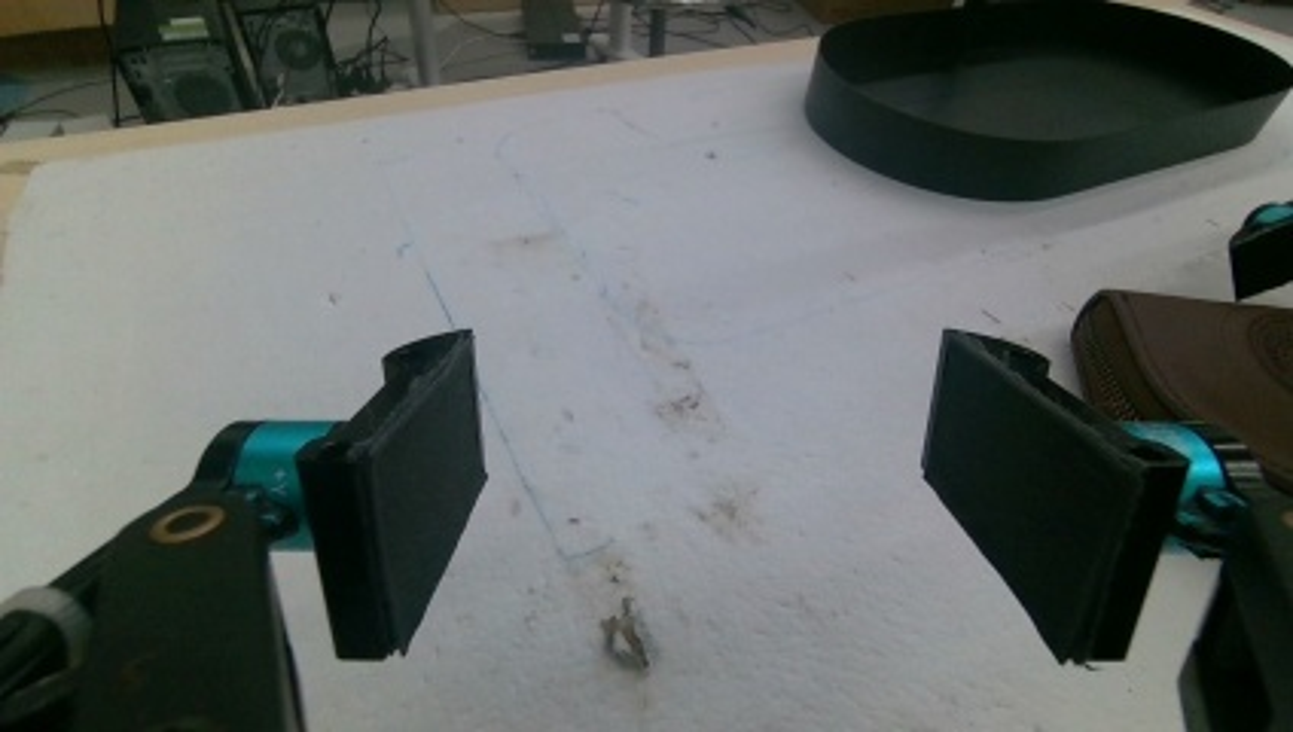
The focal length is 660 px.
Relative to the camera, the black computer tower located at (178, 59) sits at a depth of 1136 mm.
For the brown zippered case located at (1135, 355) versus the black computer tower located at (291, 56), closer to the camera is the brown zippered case.
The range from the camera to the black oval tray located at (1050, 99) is 397 mm.
